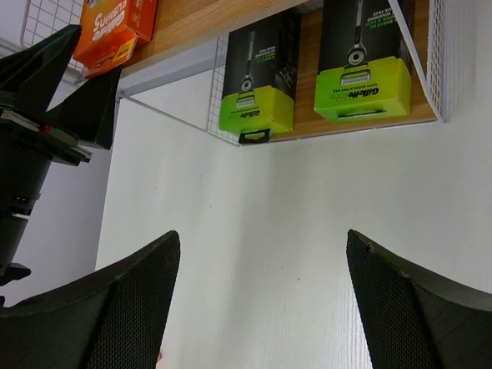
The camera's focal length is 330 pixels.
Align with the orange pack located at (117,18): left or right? I'd say left.
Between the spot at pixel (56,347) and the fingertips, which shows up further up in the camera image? The fingertips are further up in the camera image.
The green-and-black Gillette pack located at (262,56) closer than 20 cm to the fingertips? No
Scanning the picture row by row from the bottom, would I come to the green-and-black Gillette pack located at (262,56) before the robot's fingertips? No.
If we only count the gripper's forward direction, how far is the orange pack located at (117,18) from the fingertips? 21.0 cm ahead.
